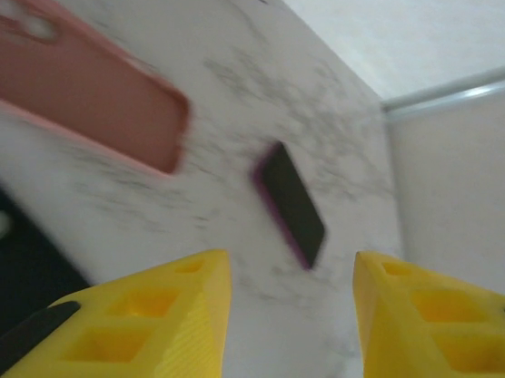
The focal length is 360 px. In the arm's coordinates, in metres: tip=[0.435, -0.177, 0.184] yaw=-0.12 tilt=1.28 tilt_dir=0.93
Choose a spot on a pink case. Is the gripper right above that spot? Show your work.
Pink case: at (83, 97)
Spot straight below the gripper: (7, 293)
Error right in the picture ≈ 0.002 m
Error up in the picture ≈ 0.119 m
Picture right, in the arm's axes = (cos(yaw), sin(yaw)) = (cos(-0.12), sin(-0.12)) = (0.993, -0.120)
Picture up, in the arm's axes = (-sin(yaw), cos(yaw)) = (0.120, 0.993)
Move = error right × picture right + error up × picture up = 0.002 × (0.993, -0.120) + 0.119 × (0.120, 0.993) = (0.016, 0.118) m
Goal = tip + move = (0.435, -0.177) + (0.016, 0.118) = (0.451, -0.059) m
Distance to move = √(0.016² + 0.118²) = 0.119 m
Lined up (within 0.02 m)? 0.119 ≥ 0.02, so no
